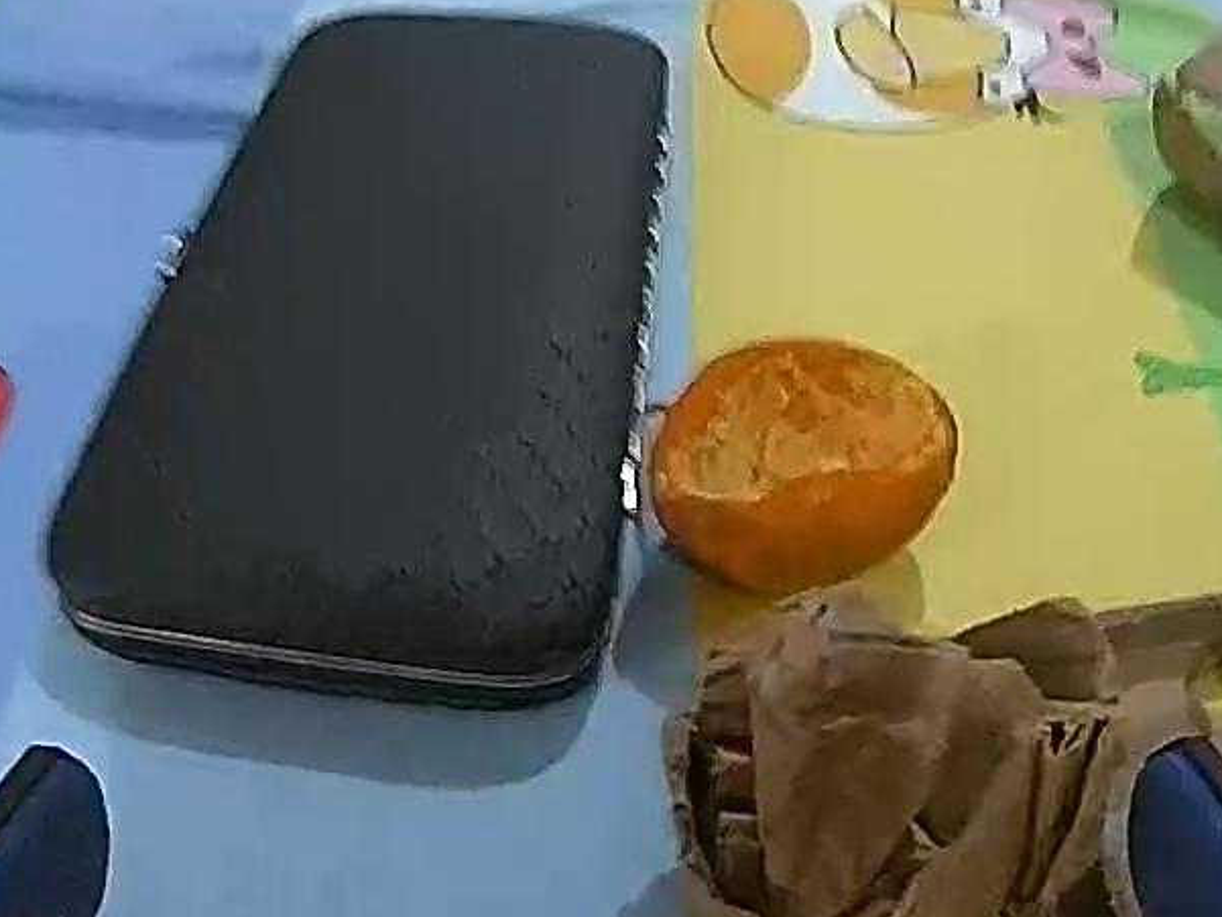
Question: If a label said the orange peel is shorter than the black case seen at <389, 356>, would the label be inaccurate?
1. no
2. yes
Answer: 1

Question: Shooting from very close at one fixed distance, which of the black case seen at <389, 356> or the orange peel would need fewer photos stitched together to cover all of it?
1. the black case
2. the orange peel
Answer: 2

Question: Cropping in from just one edge, from which edge, bottom or top, would the orange peel survive longer than the crumpled brown paper ball?
1. bottom
2. top
Answer: 1

